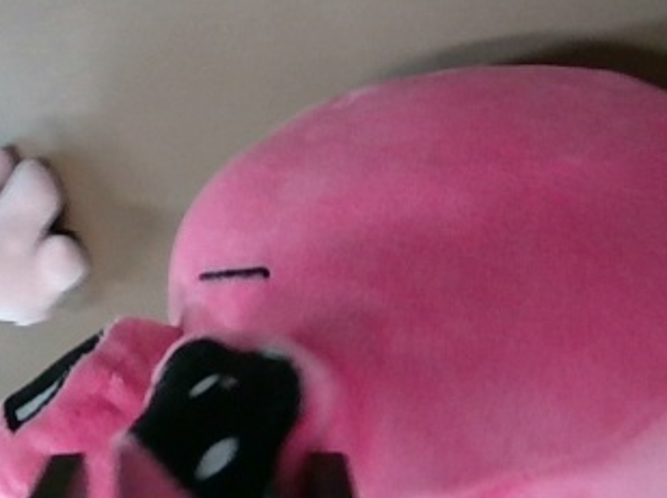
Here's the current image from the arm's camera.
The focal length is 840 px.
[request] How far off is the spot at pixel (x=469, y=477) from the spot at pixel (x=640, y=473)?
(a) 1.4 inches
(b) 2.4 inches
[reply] (a)
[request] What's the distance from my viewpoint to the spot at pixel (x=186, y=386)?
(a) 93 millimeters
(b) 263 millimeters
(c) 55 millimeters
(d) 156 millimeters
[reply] (d)
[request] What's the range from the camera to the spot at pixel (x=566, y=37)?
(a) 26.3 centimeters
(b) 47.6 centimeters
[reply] (a)
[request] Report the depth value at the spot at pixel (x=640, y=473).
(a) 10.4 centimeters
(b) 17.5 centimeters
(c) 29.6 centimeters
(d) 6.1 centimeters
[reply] (b)
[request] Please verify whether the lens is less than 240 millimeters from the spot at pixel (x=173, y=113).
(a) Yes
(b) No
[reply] (b)
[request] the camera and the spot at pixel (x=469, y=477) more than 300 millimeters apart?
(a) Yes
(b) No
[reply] (b)
